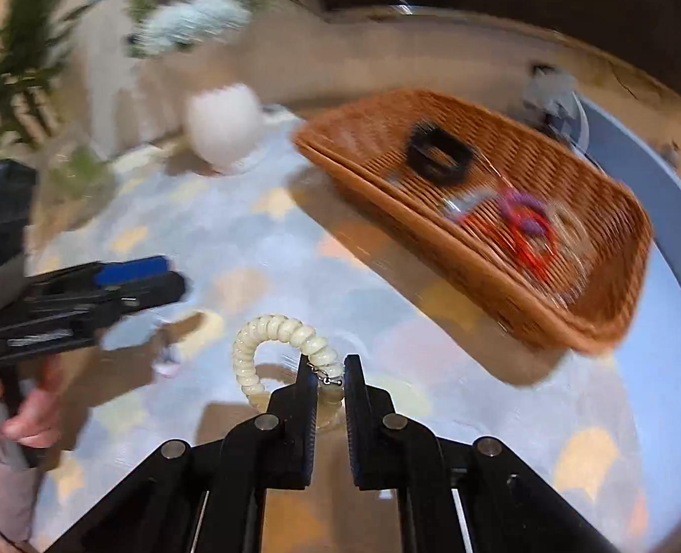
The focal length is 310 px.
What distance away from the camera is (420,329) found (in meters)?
0.192

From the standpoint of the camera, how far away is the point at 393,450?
0.234 ft

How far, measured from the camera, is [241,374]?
5.27 inches

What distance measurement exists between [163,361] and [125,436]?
2.73 inches

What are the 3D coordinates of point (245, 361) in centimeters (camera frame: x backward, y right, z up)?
(-13.1, -4.3, -3.9)

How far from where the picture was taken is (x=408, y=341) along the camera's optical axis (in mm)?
188

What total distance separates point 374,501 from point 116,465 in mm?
183

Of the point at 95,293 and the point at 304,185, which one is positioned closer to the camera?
the point at 95,293

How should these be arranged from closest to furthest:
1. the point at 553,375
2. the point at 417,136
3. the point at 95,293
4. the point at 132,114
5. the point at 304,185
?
1. the point at 95,293
2. the point at 553,375
3. the point at 417,136
4. the point at 304,185
5. the point at 132,114

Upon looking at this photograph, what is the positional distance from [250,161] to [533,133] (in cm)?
32.4

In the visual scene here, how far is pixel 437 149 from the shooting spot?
274mm

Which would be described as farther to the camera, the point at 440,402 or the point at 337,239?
the point at 337,239

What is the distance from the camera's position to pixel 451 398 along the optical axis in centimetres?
16.1

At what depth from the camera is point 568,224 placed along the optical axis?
20.9 cm

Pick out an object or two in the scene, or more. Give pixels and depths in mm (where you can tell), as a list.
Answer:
- black band (439, 152)
- wicker basket (431, 232): 167 mm
- cream coiled bracelet (279, 334)

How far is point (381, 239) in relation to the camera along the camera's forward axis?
0.245 metres

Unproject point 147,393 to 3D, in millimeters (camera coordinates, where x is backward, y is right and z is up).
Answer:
(-182, -143, -86)

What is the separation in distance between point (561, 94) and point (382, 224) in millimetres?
325
